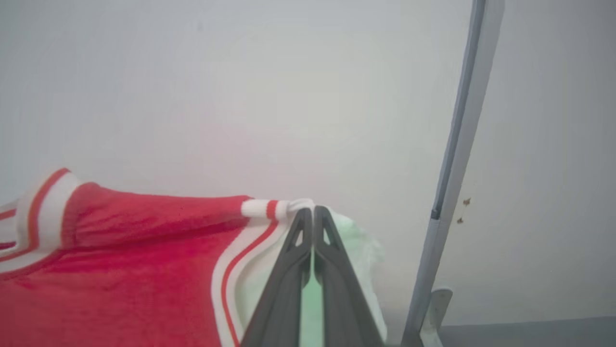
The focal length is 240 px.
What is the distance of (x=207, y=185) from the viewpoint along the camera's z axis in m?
0.298

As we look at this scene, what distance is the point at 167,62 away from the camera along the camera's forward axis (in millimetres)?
250
